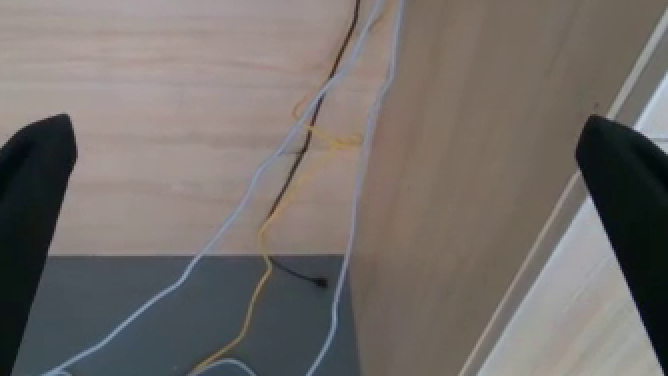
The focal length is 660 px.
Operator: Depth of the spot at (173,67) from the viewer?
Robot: 0.934 meters or so.
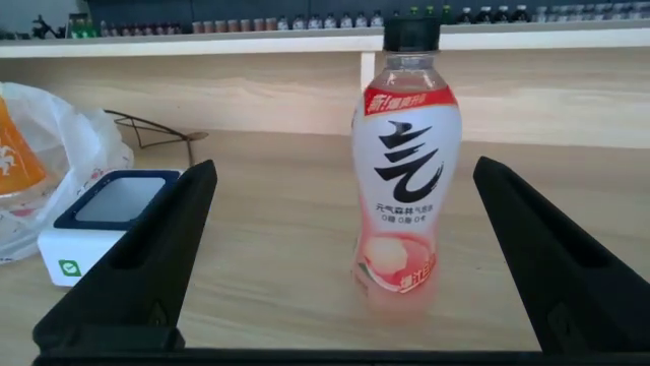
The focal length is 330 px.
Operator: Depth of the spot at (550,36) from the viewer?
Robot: 0.365 meters or so.
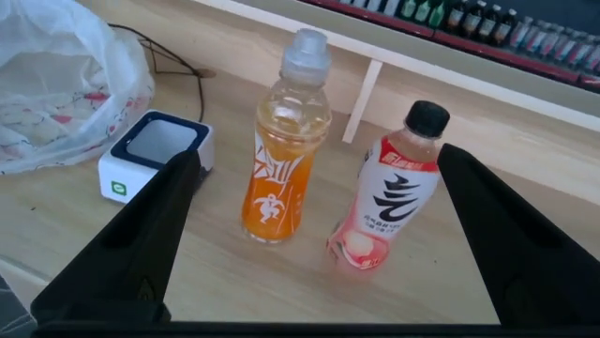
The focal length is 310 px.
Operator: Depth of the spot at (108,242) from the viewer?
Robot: 0.076 meters or so.
